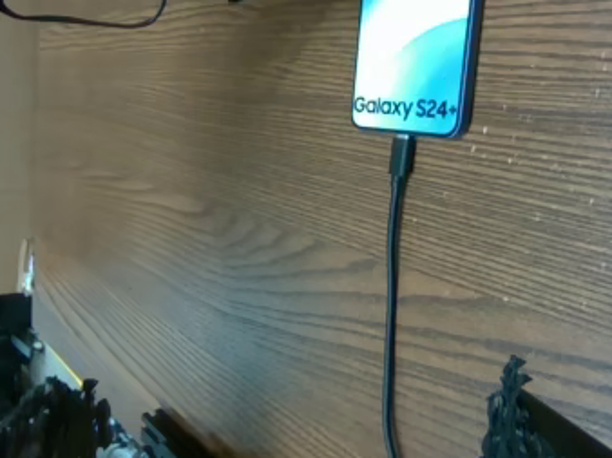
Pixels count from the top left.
Splitting the image down the middle, would the left piece hold more or less of the phone near <426, 4> than the right piece?
Options: less | more
less
Would taping a card over the right half of the image leave the phone near <426, 4> mostly uncovered?
Options: no | yes
no
